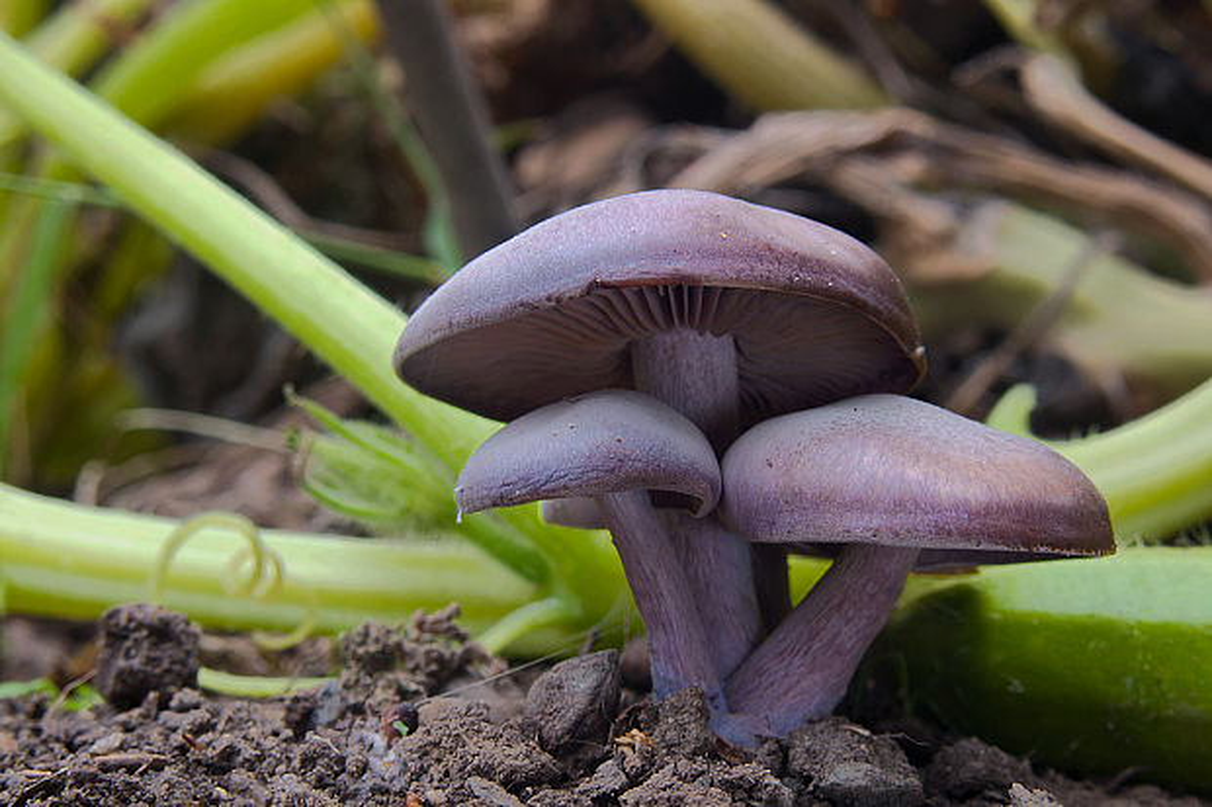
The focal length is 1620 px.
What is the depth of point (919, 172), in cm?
38.2
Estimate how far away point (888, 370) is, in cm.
23.8
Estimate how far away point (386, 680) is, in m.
0.240
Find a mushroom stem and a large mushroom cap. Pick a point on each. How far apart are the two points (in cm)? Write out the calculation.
Mushroom stem: at (706, 540), depth ≈ 23.5 cm
Large mushroom cap: at (653, 288), depth ≈ 21.9 cm
Offset in the image plane ≈ 3.6 cm
Depth offset = 23.5 − 21.9 = 1.6 cm
Total distance = √(offset in the image plane² + depth offset²) = √(3.6² + 1.6²) = 3.9 cm
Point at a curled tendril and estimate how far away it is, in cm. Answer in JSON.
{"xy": [233, 581], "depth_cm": 29.1}
